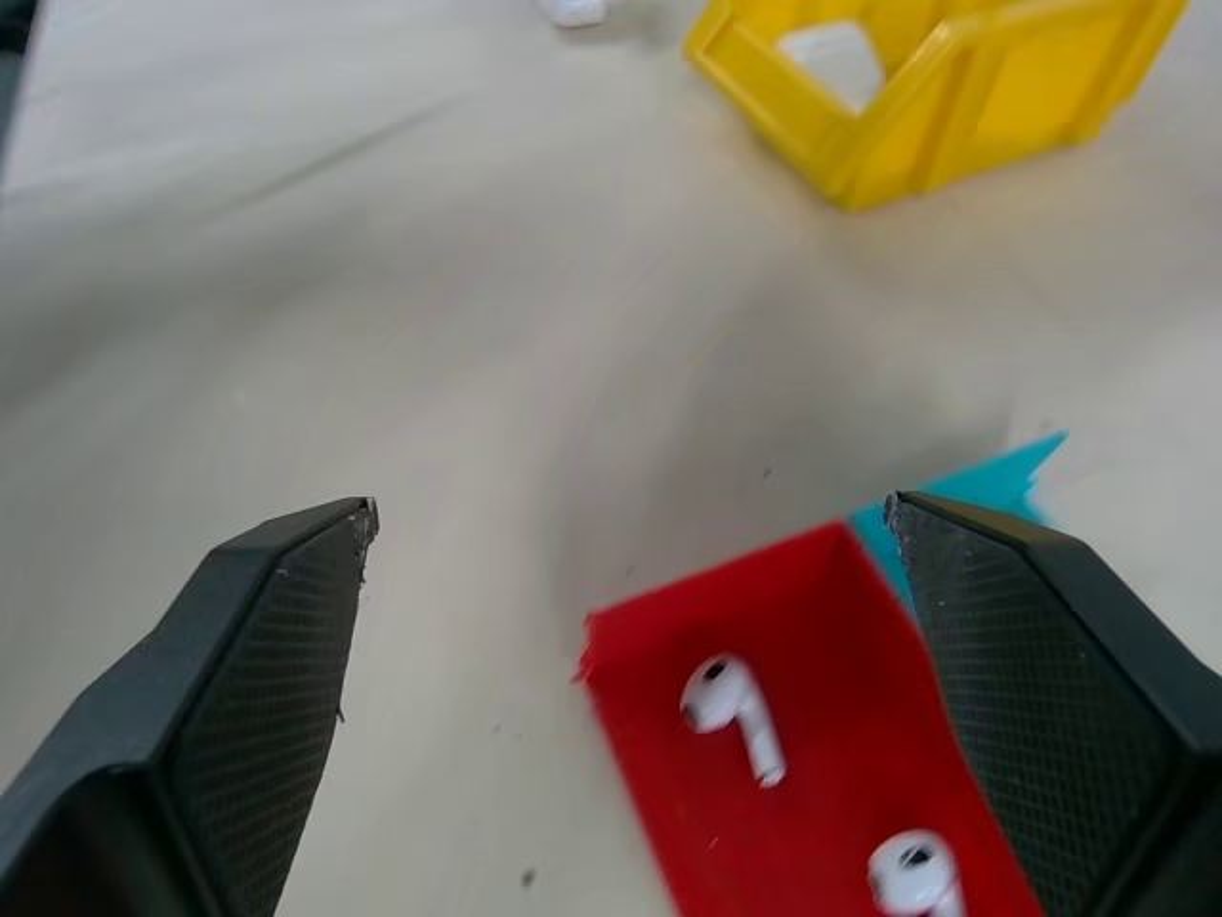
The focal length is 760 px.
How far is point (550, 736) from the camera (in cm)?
20.5
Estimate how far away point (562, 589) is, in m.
0.23
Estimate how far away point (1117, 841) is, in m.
0.06
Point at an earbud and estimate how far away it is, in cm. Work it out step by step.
Pixel: (722, 696)
Edges: (695, 672), (784, 762)
Apparent size = √((784 − 695)² + (762 − 672)²) = 127 px
Actual size ≈ 3.0 cm
Depth = focal length × actual size ÷ apparent size = 760 × 3.0 ÷ 127 = 18.0 cm
